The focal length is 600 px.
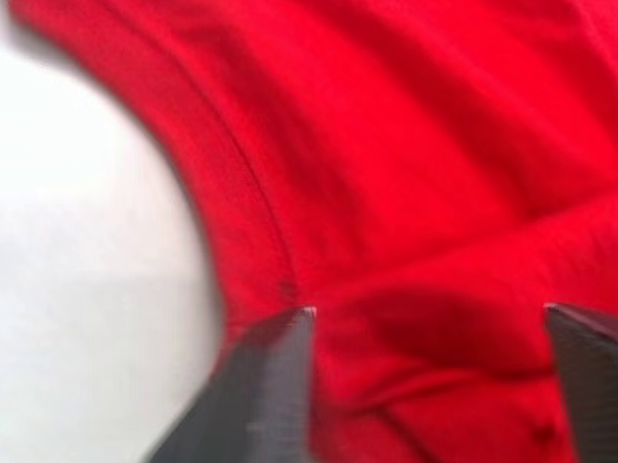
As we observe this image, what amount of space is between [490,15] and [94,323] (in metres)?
0.146

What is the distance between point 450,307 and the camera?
0.110m

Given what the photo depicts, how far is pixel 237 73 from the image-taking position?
13.8 centimetres

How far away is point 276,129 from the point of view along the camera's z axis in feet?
0.438

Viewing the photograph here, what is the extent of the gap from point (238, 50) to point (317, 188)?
37mm

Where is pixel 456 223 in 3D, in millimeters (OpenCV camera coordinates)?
(34, -2, 133)

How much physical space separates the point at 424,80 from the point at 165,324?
0.090m

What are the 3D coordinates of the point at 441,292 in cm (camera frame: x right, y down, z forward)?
(2.5, 1.2, 11.1)

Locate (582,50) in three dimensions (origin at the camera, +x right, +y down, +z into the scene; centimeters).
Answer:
(8.6, -5.7, 18.3)

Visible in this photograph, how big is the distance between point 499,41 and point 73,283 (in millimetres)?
138

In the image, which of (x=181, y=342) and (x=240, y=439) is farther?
(x=181, y=342)

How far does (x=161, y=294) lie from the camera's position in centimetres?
12.3

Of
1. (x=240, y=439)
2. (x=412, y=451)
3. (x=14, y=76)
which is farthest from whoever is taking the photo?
(x=14, y=76)

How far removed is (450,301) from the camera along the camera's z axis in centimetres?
11.0

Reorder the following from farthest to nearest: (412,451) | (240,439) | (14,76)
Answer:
(14,76) → (412,451) → (240,439)

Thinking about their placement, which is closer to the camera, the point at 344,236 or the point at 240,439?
the point at 240,439

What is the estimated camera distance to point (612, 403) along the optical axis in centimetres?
6.9

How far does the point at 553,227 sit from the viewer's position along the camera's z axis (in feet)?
0.429

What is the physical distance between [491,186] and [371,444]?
72 millimetres

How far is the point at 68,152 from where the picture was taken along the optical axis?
5.39 inches

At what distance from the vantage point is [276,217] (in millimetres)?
124

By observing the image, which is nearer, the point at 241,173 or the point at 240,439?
the point at 240,439

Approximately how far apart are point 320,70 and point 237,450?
0.340ft
